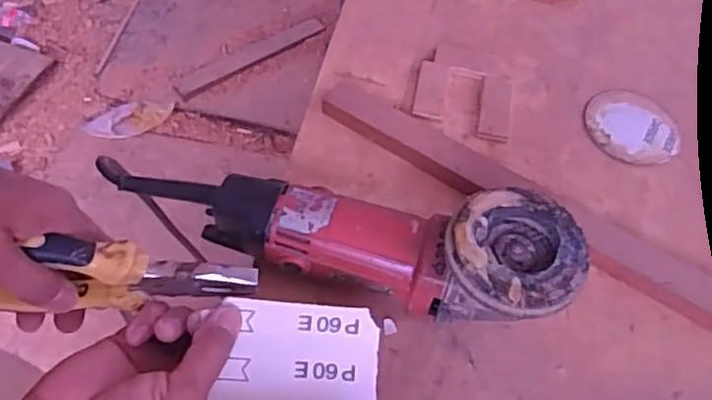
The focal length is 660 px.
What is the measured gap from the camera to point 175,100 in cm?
176.4

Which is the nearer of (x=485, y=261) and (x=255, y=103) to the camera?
(x=485, y=261)

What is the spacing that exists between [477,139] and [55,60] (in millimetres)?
1619

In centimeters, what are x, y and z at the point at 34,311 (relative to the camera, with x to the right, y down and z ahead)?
(-21.1, 7.3, 43.2)

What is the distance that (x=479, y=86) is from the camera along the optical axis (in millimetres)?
635

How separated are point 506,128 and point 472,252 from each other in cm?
21.8

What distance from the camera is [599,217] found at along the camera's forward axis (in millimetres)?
560

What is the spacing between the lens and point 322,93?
0.61 meters

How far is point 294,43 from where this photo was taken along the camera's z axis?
187.4cm

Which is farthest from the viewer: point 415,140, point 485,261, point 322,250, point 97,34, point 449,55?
point 97,34

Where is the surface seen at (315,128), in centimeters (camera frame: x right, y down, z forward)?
(-3.7, -6.4, 58.9)

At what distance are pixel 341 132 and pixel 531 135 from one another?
0.18 metres

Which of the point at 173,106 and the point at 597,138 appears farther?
the point at 173,106

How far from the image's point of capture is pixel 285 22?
197.2 centimetres

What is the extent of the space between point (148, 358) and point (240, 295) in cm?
6.8

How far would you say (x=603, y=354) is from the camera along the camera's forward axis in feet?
1.63

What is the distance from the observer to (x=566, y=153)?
23.61 inches

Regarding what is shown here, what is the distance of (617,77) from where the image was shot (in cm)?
66.2

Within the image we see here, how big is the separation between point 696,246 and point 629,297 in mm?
84

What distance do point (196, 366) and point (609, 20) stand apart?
22.53 inches

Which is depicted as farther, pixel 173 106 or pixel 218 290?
pixel 173 106

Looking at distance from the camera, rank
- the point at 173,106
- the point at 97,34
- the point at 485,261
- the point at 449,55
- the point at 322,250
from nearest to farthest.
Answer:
the point at 485,261, the point at 322,250, the point at 449,55, the point at 173,106, the point at 97,34

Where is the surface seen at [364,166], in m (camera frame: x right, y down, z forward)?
(0.007, -0.029, 0.571)
